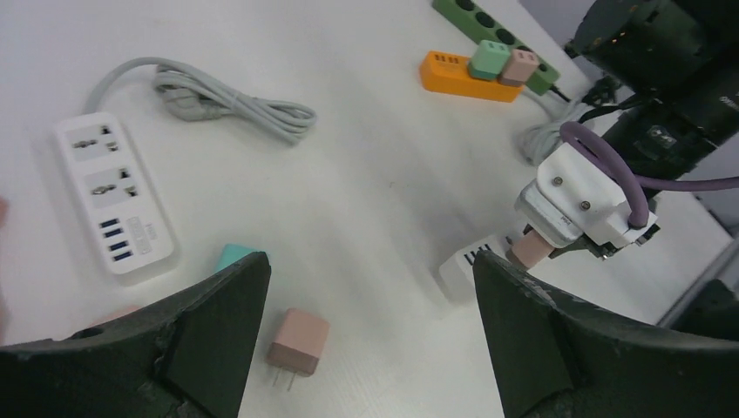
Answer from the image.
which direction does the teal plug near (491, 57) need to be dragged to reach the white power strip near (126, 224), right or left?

left

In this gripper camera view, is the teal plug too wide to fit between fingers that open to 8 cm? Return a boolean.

false

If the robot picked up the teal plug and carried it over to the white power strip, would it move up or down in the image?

down

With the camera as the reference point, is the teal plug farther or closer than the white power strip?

farther

